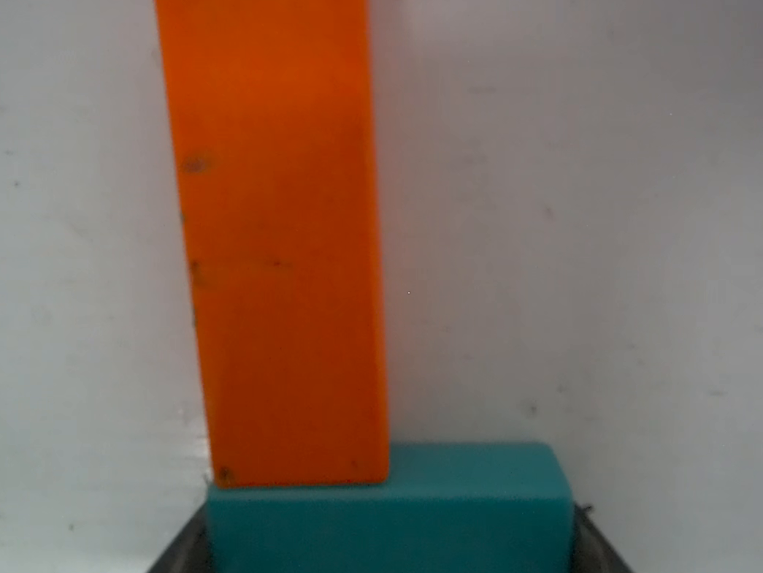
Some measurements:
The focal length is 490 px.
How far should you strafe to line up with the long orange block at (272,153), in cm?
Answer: left 1.5 cm
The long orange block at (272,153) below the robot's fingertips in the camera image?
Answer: no
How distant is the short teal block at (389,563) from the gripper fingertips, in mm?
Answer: 18 mm
